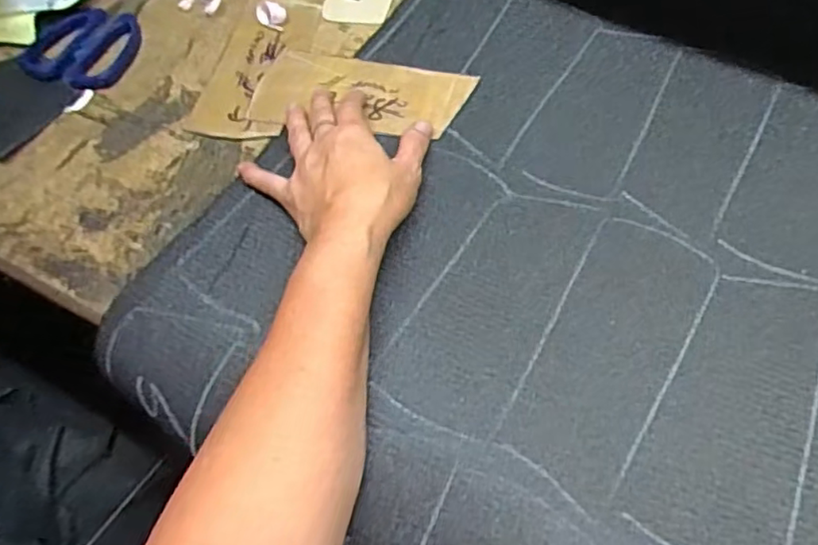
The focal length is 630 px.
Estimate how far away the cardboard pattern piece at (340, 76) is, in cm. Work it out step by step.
Opposite edges: (256, 84), (462, 106)
True size ≈ 15.6 cm
Apparent size = sqrt((462 - 256)^2 + (106 - 84)^2) = 207 px
Depth = focal length * true size / apparent size = 630 * 15.6 / 207 = 47.5 cm
